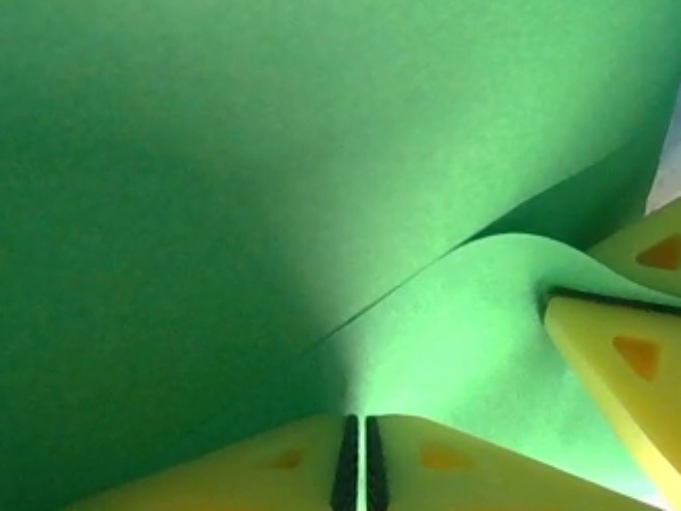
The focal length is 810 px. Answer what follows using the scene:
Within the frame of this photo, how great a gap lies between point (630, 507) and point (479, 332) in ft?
0.130

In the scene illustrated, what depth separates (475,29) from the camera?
7.8cm

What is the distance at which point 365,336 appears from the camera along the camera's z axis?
9.0cm

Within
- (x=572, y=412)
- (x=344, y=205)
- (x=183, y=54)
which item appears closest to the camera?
(x=183, y=54)

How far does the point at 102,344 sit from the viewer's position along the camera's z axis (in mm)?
65

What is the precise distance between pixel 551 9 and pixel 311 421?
0.168 feet

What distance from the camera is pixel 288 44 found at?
63 mm

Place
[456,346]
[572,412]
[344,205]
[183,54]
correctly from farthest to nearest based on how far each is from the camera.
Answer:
[572,412] > [456,346] > [344,205] > [183,54]

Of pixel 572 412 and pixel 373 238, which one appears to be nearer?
pixel 373 238

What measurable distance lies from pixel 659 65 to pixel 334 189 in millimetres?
59

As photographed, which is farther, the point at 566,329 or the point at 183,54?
the point at 566,329

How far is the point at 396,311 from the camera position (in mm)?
92

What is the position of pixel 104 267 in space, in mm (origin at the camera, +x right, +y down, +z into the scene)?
(-18, 1, 61)

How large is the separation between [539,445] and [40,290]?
0.102 meters

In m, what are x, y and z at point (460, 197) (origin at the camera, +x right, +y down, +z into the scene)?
(0.013, -0.007, 0.091)

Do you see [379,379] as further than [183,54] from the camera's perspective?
Yes

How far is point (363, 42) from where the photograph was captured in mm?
68

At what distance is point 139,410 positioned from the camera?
0.071 m

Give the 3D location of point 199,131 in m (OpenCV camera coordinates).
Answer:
(-0.011, -0.010, 0.061)

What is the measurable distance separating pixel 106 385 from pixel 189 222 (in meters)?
0.015

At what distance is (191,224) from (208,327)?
11mm

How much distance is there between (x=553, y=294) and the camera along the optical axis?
112 millimetres

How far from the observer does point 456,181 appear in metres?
0.088
